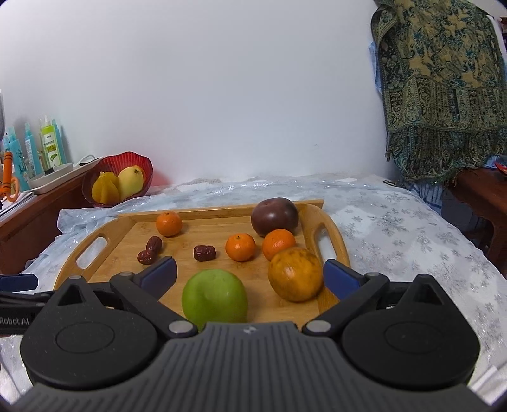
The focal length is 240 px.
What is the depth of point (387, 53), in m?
0.49
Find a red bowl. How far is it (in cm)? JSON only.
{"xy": [115, 163], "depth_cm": 65.8}
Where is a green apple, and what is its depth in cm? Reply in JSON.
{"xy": [214, 295], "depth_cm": 17.4}
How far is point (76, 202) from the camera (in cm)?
54.1
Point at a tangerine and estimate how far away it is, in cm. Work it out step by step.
Position in the image: (240, 246)
Edges: (225, 247), (255, 247)
Span in pixels = 255 - 225 = 30 px
True span: about 3.7 cm
Depth = focal length * true span / span in pixels = 240 * 3.7 / 30 = 29.6 cm
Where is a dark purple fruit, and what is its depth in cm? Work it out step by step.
Position in the image: (273, 213)
Edges: (251, 220), (298, 212)
Span in pixels = sqrt((298 - 251)^2 + (220 - 212)^2) = 48 px
True span: about 6.5 cm
Depth = focal length * true span / span in pixels = 240 * 6.5 / 48 = 32.5 cm
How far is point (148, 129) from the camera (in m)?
0.67
